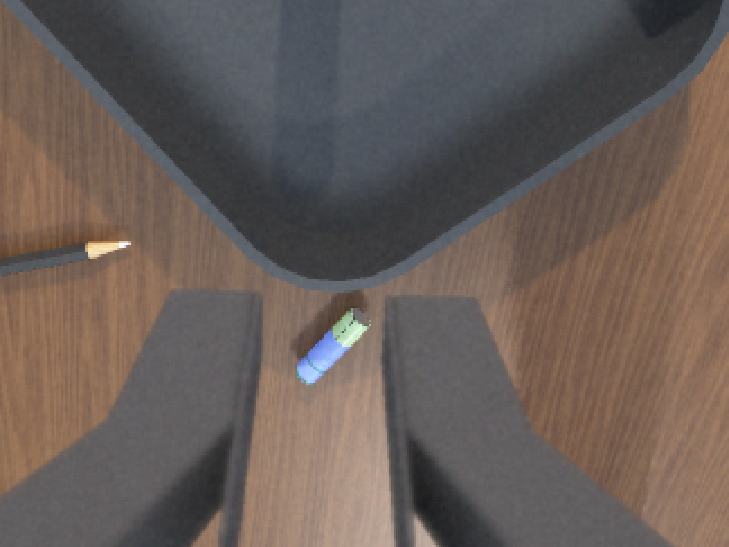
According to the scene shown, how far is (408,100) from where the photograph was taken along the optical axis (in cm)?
40.7

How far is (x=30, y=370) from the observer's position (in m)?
0.487

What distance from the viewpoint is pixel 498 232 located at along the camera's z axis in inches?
17.75

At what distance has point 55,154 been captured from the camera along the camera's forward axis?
16.47 inches

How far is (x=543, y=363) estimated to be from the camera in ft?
1.628
